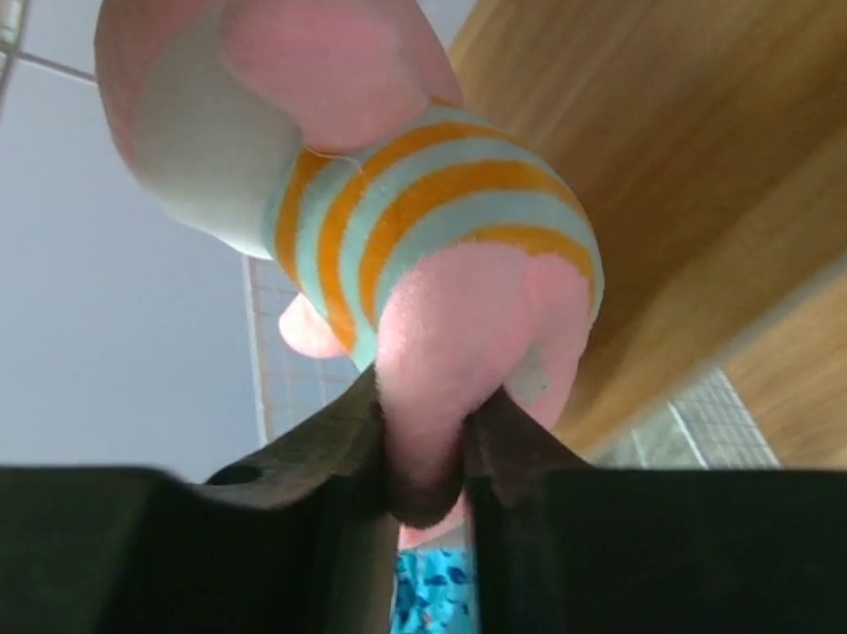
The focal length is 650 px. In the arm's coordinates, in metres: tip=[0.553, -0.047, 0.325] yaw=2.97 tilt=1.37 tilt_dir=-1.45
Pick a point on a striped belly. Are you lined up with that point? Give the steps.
Striped belly: pixel (355, 219)
Going straight down, the gripper lands at: (602, 383)
Offset right in the picture ≈ 0.012 m, after correcting for the viewing angle (in raw pixels, the point is left of the landing spot)
Offset up in the picture ≈ 0.023 m
Picture right, in the arm's axes = (cos(yaw), sin(yaw)) = (cos(2.97), sin(2.97)) = (-0.985, 0.171)
Picture up, in the arm's axes = (-sin(yaw), cos(yaw)) = (-0.171, -0.985)
Move = offset right · picture right + offset up · picture up = 0.012 · (-0.985, 0.171) + 0.023 · (-0.171, -0.985) = (-0.016, -0.021) m
New position = tip + move = (0.553, -0.047) + (-0.016, -0.021) = (0.537, -0.068) m
Distance to move = √((-0.016)² + (-0.021)²) = 0.026 m
Lined up (within 0.02 m)? 0.026 ≥ 0.02, so no
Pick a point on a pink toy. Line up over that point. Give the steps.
Pink toy: pixel (283, 97)
Going straight down, the gripper lands at: (602, 383)
Offset right in the picture ≈ 0.008 m, after correcting for the viewing angle (in raw pixels, the point is left of the landing spot)
Offset up in the picture ≈ 0.049 m
Picture right, in the arm's axes = (cos(yaw), sin(yaw)) = (cos(2.97), sin(2.97)) = (-0.985, 0.171)
Picture up, in the arm's axes = (-sin(yaw), cos(yaw)) = (-0.171, -0.985)
Move = offset right · picture right + offset up · picture up = 0.008 · (-0.985, 0.171) + 0.049 · (-0.171, -0.985) = (-0.016, -0.047) m
New position = tip + move = (0.553, -0.047) + (-0.016, -0.047) = (0.537, -0.094) m
Distance to move = √((-0.016)² + (-0.047)²) = 0.050 m
Lined up already (within 0.02 m)? 0.050 ≥ 0.02, so no
